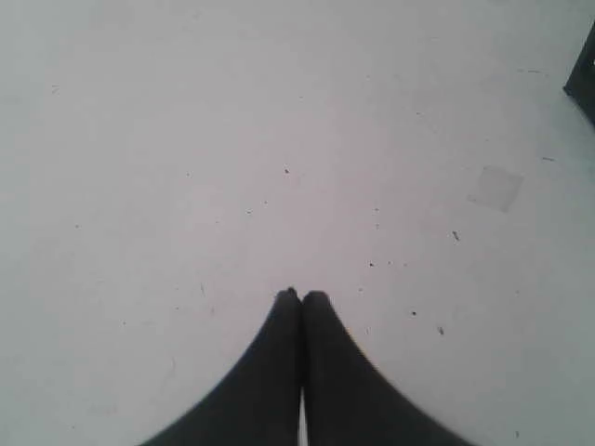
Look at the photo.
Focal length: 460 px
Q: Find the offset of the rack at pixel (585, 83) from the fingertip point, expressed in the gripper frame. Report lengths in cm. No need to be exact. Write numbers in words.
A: twenty-five centimetres to the right, three centimetres up and thirty-one centimetres forward
